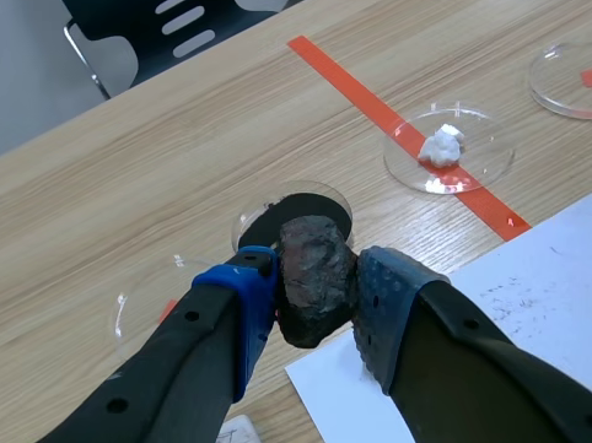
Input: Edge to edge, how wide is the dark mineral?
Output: 0.8 in.
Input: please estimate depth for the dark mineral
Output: 4.8 in.
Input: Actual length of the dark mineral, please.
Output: 1.4 in.
